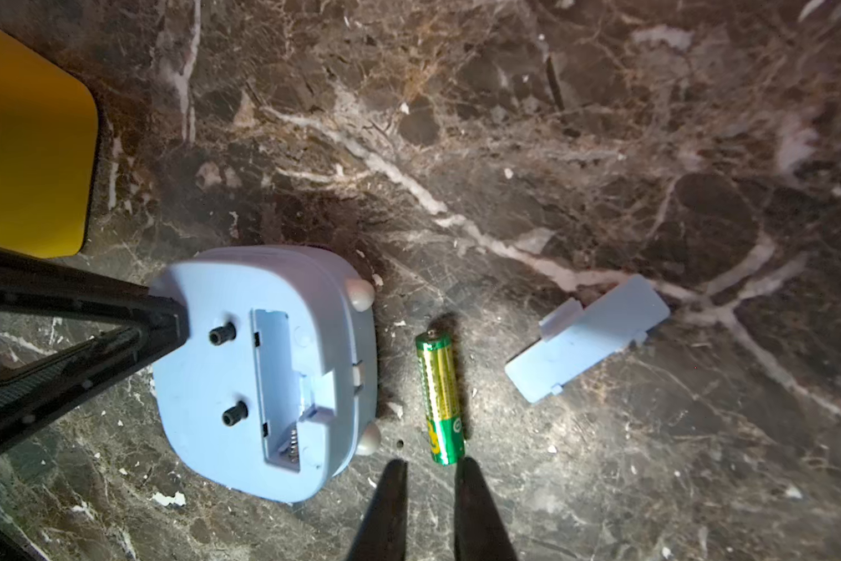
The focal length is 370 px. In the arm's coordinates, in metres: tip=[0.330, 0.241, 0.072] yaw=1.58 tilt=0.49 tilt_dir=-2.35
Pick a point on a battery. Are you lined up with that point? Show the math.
Battery: at (433, 342)
Where the gripper would land: (481, 380)
Error right in the image ≈ -0.016 m
Error up in the image ≈ 0.016 m
Image right, in the arm's axes = (cos(yaw), sin(yaw)) = (cos(1.58), sin(1.58)) = (-0.009, 1.000)
Image up, in the arm's axes = (-sin(yaw), cos(yaw)) = (-1.000, -0.009)
Move = error right × image right + error up × image up = -0.016 × (-0.009, 1.000) + 0.016 × (-1.000, -0.009) = (-0.016, -0.016) m
Goal = tip + move = (0.330, 0.241) + (-0.016, -0.016) = (0.314, 0.225) m
Length of the move = √((-0.016)² + (-0.016)²) = 0.023 m
Lined up (within 0.02 m)? 0.023 ≥ 0.02, so no
